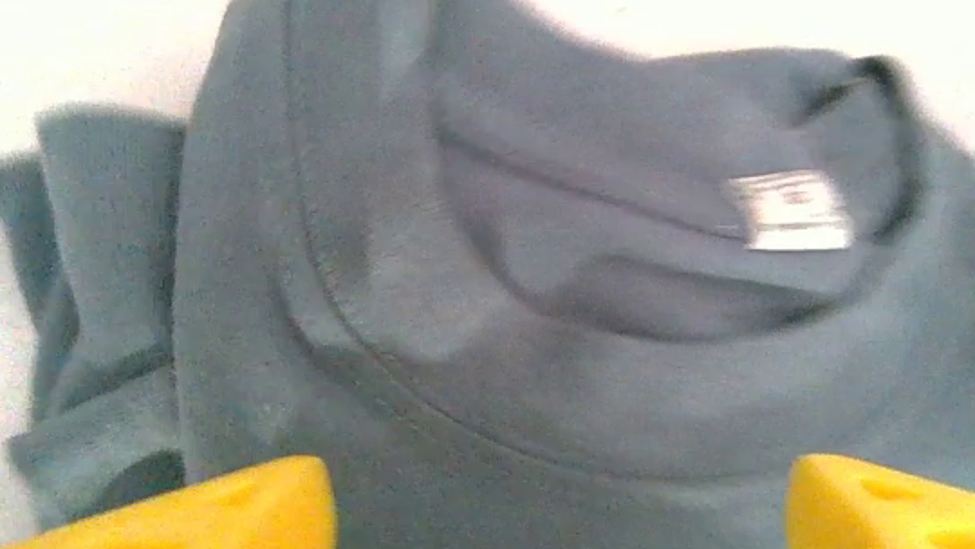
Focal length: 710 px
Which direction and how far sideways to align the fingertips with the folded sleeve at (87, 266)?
left 0.084 metres
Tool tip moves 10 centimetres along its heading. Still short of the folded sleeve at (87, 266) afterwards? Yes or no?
no
